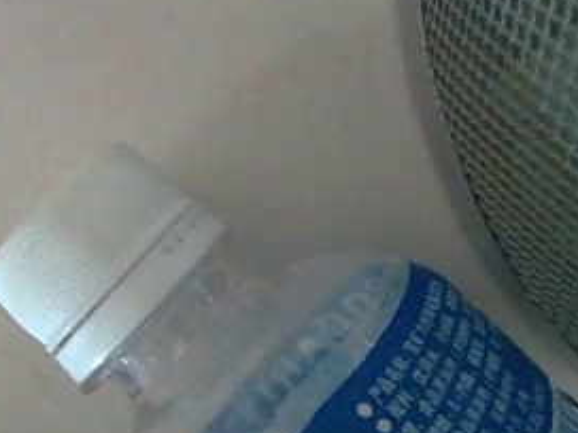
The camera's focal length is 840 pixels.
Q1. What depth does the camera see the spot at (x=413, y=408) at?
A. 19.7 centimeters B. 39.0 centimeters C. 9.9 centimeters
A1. C

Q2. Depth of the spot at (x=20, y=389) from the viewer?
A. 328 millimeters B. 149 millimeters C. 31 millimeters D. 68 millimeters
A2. B

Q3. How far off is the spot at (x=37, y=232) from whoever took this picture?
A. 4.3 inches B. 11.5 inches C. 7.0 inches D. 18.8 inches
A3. A

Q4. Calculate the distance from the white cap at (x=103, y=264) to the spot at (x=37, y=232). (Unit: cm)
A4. 1.0 centimeters.

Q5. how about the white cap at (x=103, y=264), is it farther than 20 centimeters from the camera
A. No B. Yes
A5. A

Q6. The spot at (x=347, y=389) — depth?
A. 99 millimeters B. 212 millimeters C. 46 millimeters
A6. A

